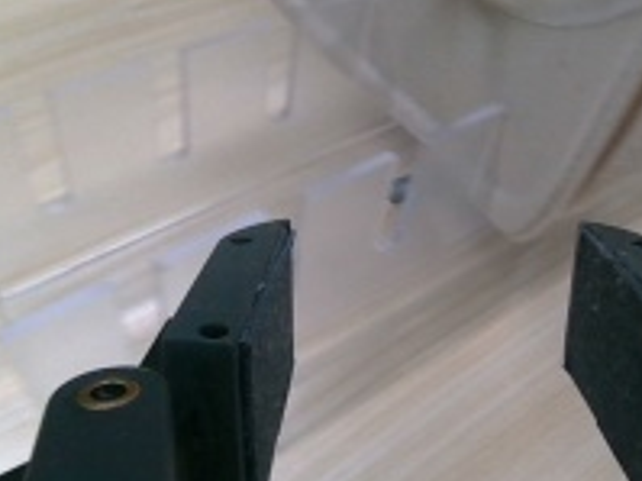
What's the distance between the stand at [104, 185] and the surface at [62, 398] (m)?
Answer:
about 0.155 meters
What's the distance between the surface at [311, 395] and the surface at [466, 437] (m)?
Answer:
about 0.049 meters
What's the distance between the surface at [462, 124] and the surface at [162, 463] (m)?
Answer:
about 0.148 meters
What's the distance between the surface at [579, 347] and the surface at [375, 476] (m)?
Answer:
about 0.106 meters
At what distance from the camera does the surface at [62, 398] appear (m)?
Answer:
about 0.075 meters
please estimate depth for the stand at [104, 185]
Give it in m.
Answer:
about 0.222 meters
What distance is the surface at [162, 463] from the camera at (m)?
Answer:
about 0.064 meters
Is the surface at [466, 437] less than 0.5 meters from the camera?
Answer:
yes
